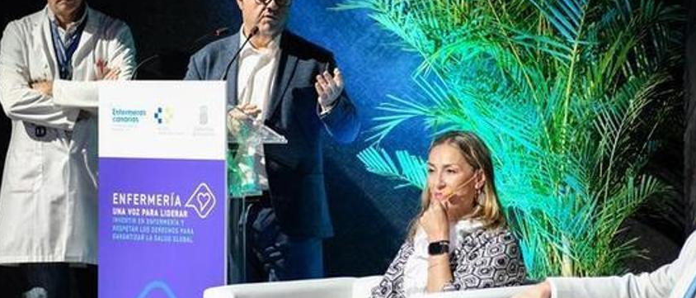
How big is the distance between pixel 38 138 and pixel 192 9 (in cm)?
170

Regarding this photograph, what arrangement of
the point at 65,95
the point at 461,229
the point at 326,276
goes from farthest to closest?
the point at 326,276 → the point at 65,95 → the point at 461,229

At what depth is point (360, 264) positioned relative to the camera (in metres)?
13.8

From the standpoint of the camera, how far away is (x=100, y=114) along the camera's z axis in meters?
10.3

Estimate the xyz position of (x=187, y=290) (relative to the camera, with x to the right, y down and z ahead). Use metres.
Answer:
(-0.57, 0.51, 10.01)

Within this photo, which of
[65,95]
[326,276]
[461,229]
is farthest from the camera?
[326,276]

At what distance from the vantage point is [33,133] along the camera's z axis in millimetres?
11487

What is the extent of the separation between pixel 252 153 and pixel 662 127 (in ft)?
11.6

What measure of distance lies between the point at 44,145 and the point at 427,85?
2.77 meters

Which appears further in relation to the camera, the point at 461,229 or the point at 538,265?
the point at 538,265

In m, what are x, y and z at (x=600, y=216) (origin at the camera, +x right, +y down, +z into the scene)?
(1.17, 0.31, 12.97)

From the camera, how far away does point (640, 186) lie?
1328cm

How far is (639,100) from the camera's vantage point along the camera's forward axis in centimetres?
1319

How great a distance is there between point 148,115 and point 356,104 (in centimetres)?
364

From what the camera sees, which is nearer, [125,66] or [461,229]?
[461,229]

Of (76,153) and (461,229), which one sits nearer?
(461,229)

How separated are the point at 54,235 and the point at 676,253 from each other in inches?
146

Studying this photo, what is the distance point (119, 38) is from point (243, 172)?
63.2 inches

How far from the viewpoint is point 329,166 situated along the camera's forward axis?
1362cm

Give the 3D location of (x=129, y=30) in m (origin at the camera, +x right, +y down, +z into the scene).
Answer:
(-0.92, -0.50, 11.77)

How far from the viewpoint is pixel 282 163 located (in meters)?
11.8

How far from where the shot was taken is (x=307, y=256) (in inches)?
468

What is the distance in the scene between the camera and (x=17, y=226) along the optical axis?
37.6 ft
